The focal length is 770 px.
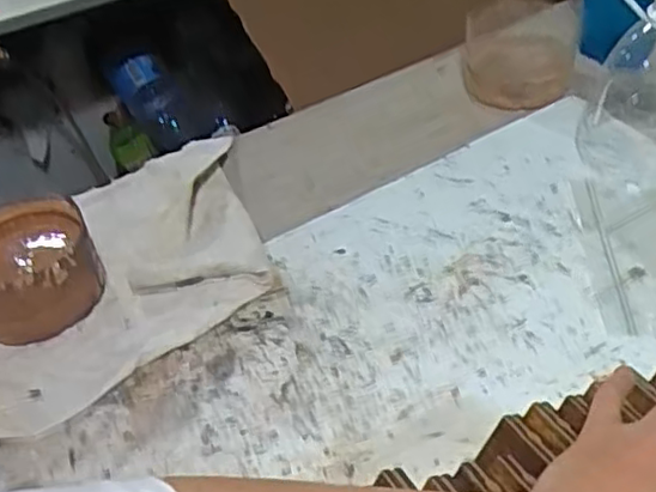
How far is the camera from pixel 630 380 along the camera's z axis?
42.4cm

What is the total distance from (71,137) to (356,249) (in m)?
1.185

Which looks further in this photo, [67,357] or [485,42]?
[485,42]

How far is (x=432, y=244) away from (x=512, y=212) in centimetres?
7.3

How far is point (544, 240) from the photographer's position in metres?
0.589

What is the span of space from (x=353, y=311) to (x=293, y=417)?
9.6cm

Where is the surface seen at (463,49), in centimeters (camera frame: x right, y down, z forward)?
(14.2, -20.6, 80.2)

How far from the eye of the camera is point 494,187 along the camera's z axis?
636 millimetres

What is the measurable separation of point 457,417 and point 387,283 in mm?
127

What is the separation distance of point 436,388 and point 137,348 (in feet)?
0.683

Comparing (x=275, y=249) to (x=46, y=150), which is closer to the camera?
(x=275, y=249)

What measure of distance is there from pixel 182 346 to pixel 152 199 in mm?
199

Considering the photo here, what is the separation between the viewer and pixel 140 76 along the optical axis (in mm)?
1602

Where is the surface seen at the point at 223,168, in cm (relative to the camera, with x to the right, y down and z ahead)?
(-9.7, -7.2, 71.2)

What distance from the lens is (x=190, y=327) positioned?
0.548 m

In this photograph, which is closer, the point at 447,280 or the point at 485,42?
the point at 447,280

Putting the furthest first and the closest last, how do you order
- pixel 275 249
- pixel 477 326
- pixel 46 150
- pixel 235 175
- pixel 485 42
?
pixel 46 150, pixel 485 42, pixel 235 175, pixel 275 249, pixel 477 326

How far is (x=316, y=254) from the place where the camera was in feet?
1.977

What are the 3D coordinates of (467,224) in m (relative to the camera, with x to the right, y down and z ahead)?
(0.110, -0.017, 0.604)

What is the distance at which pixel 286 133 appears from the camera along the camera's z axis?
0.759m

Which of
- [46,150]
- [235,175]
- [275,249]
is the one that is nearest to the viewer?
[275,249]

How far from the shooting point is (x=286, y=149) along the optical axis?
2.444ft

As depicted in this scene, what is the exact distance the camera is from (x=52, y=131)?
1626 millimetres
